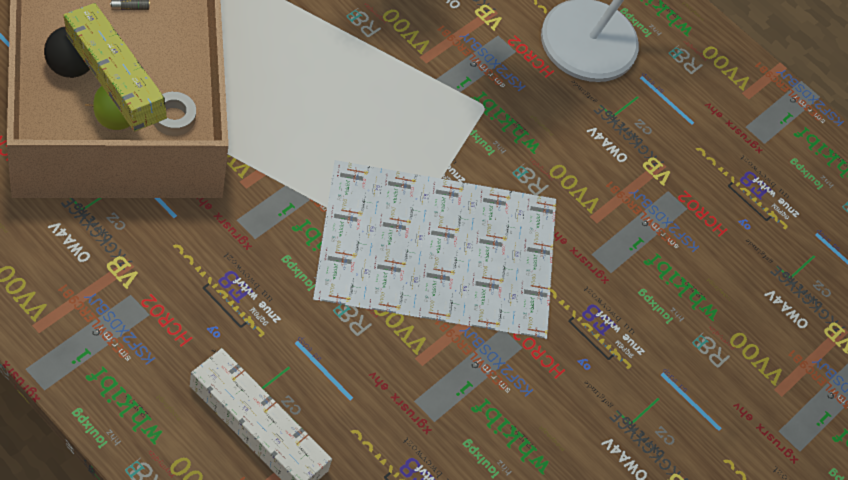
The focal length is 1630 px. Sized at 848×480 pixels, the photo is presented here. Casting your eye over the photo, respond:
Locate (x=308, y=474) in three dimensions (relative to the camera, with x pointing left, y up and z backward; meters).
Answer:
(0.132, -0.268, -1.862)

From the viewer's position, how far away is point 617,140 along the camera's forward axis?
7.299ft

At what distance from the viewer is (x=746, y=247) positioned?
217.1 centimetres

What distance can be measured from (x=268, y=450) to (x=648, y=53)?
83.5cm

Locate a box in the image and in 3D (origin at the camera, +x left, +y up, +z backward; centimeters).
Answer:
(258, 419), at (19.1, -20.8, -188.6)

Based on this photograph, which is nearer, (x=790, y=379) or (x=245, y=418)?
(x=245, y=418)

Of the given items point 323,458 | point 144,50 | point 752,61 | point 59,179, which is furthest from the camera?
point 752,61

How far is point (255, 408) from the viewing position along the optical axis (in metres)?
1.892

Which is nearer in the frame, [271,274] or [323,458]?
[323,458]

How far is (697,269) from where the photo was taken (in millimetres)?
2140

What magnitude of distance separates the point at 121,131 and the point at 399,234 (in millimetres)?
381

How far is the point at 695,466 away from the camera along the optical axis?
6.542ft

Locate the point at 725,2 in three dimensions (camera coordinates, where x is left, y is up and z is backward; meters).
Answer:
(-0.609, 0.480, -3.295)

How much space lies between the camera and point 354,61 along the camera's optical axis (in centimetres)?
221.7

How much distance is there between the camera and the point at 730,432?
2.026 meters

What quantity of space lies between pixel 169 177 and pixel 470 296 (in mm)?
404

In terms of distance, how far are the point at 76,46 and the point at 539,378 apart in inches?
28.10

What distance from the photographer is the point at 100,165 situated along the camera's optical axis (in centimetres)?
197.9
